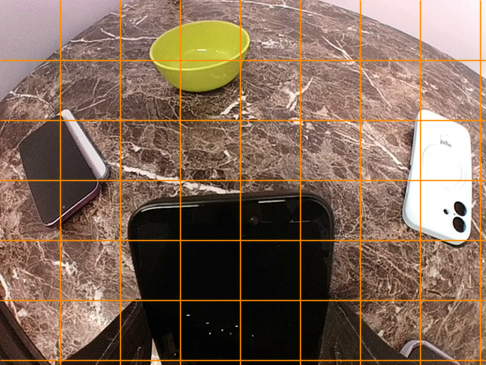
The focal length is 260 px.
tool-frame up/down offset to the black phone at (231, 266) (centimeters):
up: 2.4
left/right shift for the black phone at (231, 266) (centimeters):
left: 0.2
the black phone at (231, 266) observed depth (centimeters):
8.7
